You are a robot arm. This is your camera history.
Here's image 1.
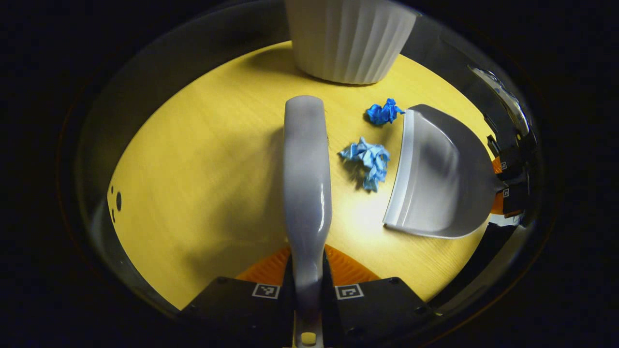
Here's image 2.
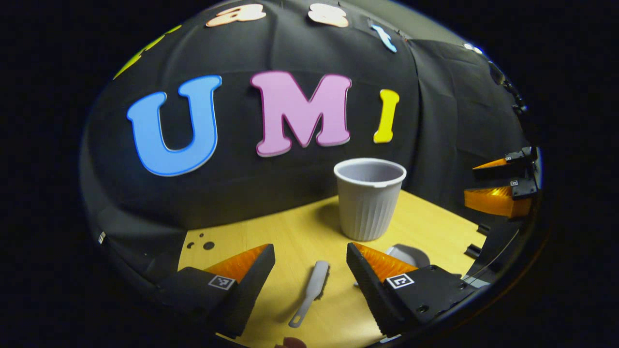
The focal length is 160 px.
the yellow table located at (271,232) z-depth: 53.2 centimetres
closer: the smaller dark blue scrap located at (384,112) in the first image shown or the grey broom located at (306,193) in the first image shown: The grey broom
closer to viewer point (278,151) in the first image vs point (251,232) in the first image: Point (251,232) in the first image
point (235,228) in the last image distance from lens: 54.1 centimetres
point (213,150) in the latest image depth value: 39.8 centimetres
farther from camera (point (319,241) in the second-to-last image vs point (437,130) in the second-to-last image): Point (437,130) in the second-to-last image
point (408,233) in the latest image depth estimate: 44.0 centimetres
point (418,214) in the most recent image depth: 52.3 centimetres
